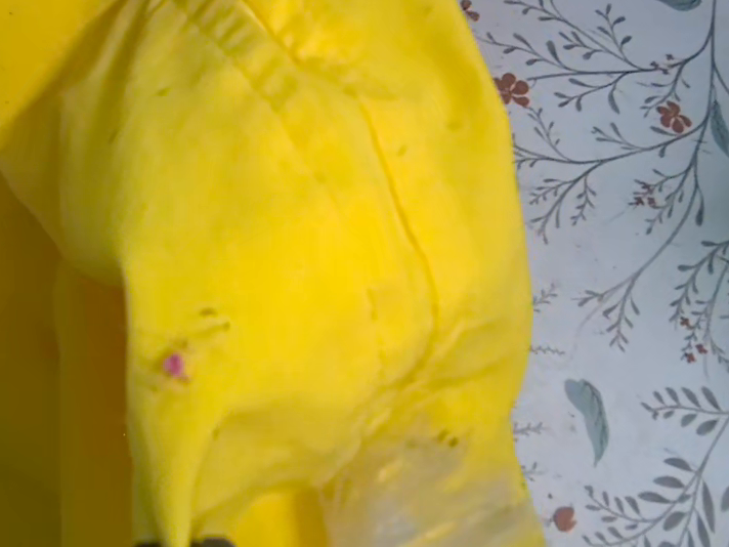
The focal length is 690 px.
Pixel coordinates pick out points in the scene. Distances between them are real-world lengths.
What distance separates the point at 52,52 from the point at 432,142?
84mm

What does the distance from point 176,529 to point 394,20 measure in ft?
0.34

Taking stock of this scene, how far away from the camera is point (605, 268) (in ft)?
1.05

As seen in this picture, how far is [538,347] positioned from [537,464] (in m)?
0.04

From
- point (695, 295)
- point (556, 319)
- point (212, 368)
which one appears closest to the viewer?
point (212, 368)

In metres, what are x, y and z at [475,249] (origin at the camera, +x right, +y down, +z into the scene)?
(0.019, -0.005, 0.143)

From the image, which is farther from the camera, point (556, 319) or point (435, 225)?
point (556, 319)

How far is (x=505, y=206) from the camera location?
14.9 cm

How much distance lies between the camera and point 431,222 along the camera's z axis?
137mm

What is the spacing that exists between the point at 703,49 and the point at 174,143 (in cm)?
34.9

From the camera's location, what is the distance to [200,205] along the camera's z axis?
0.368 feet

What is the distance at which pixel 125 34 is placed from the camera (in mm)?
131

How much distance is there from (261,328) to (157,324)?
0.058 feet

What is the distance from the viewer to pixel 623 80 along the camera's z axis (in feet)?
1.21

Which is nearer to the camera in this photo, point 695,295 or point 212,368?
point 212,368

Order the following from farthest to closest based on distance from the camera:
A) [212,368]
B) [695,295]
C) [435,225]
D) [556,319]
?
[695,295] > [556,319] > [435,225] > [212,368]

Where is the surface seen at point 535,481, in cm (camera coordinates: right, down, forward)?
(5.4, 6.5, 27.3)

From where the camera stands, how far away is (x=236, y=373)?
106 millimetres

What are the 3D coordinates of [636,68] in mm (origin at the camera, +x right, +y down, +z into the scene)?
(125, -96, 373)

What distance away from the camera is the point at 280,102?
0.413 ft

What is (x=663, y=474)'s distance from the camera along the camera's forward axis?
293 mm

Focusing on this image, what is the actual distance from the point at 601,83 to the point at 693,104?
44 mm

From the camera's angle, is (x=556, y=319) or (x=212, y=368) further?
(x=556, y=319)
